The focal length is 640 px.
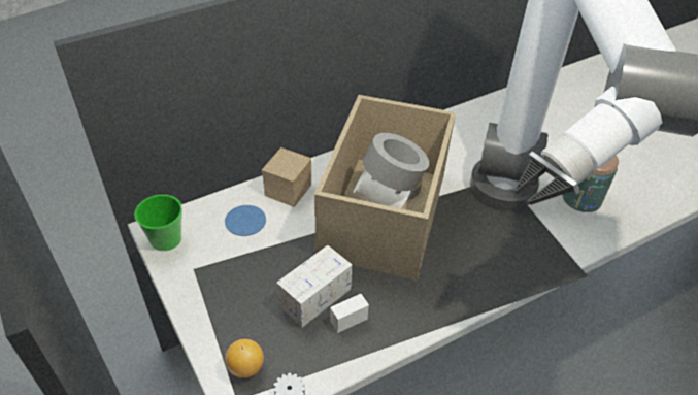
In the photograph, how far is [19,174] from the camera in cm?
240.3

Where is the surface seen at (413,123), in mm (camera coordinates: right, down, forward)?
(133, -152, 1326)

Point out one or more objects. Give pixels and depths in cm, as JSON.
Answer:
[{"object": "cup", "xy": [161, 216], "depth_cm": 126.1}, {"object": "box", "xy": [349, 313], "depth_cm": 109.8}]

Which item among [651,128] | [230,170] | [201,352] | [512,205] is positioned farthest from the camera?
[230,170]

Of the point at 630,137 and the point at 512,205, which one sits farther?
the point at 512,205

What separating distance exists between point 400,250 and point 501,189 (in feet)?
0.993

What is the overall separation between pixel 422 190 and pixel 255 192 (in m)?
0.355

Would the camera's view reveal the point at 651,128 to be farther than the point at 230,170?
No

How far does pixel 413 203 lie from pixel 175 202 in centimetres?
48.2

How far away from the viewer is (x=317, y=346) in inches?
43.34

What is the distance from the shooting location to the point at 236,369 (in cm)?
102.0

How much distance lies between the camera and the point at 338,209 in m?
1.132

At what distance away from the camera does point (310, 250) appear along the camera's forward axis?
1252mm

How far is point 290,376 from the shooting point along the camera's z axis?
40.63 inches

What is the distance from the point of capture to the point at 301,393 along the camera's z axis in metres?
1.012

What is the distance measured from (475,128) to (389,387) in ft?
2.584

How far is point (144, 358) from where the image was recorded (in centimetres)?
187.0

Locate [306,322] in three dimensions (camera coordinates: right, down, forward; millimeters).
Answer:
(-75, 220, 1127)
